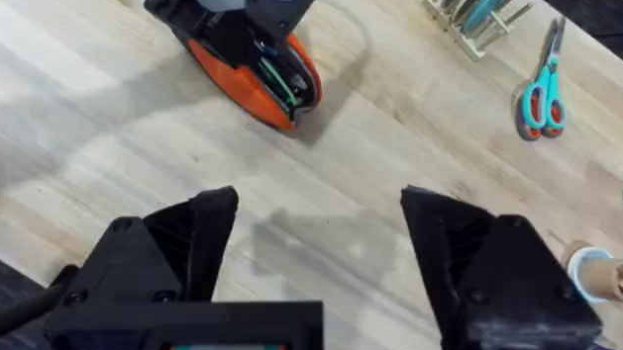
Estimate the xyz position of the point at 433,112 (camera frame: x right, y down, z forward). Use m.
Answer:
(0.185, -0.096, 0.546)

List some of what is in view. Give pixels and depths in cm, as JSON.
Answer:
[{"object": "bag", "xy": [248, 86], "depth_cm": 46.0}, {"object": "pale roll", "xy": [590, 274], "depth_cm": 51.8}]

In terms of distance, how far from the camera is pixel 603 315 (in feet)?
1.813

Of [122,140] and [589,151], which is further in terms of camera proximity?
[589,151]

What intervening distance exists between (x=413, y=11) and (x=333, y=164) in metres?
0.272

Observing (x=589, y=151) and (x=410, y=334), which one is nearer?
(x=410, y=334)

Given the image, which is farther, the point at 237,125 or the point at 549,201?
the point at 549,201

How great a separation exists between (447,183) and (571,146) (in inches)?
8.72

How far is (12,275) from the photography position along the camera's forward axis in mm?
1172

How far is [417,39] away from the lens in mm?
551

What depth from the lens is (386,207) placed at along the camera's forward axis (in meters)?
0.526

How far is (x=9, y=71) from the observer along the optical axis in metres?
0.480

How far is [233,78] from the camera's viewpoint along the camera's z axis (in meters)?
0.465

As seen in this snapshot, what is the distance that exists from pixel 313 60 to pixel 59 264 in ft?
1.428

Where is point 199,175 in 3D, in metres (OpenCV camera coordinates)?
(-0.153, 0.001, 0.499)

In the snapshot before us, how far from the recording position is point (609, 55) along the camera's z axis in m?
0.590

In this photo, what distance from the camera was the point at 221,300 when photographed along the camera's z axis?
0.492 m

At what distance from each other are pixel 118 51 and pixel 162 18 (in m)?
0.264
